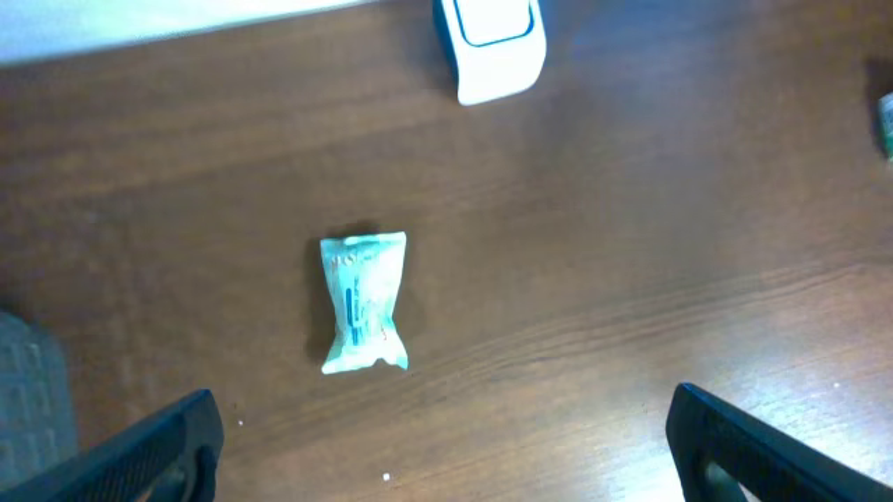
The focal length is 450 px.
Q1. distance left right from fingers to the teal pouch at (364,257)?
A1. left 74 mm

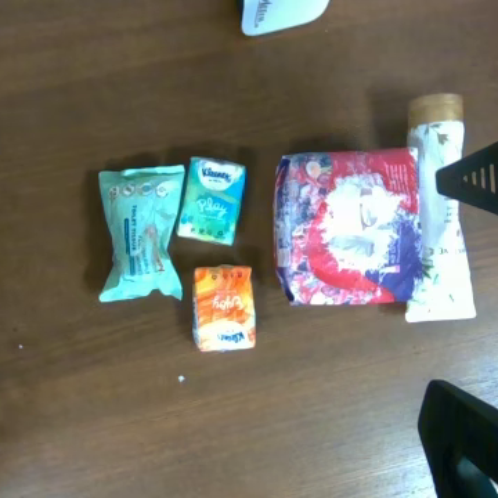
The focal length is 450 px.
Q2. distance left right from fingers to the pale green packet at (140,191)?
A2. left 55 mm

